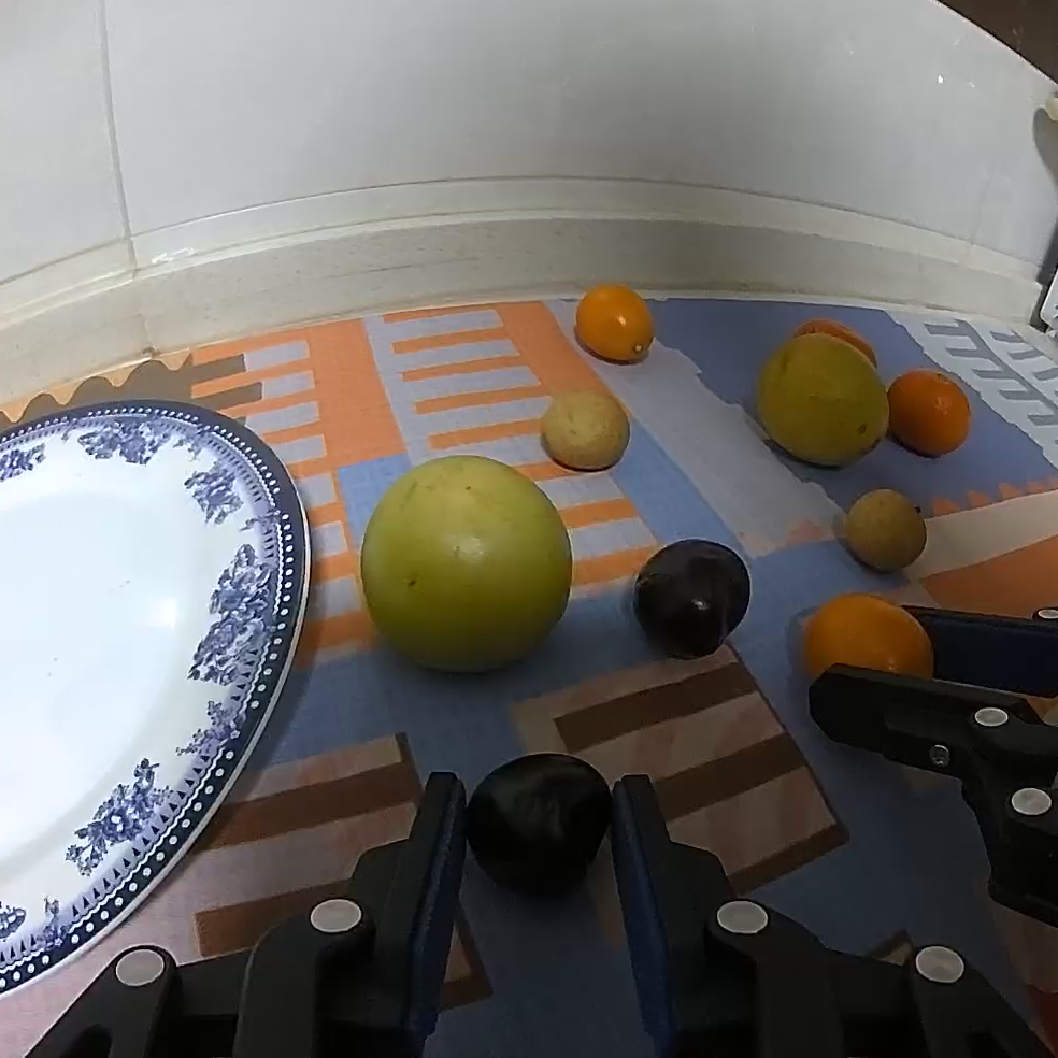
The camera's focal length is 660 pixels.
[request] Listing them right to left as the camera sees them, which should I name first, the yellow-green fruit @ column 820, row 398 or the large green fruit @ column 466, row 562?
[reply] the yellow-green fruit
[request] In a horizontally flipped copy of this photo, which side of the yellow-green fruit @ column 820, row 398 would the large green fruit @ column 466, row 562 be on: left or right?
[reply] right
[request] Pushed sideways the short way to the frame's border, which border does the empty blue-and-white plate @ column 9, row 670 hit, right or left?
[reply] left
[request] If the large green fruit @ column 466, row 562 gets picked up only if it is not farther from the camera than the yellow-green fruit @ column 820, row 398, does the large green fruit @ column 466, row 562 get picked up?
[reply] yes
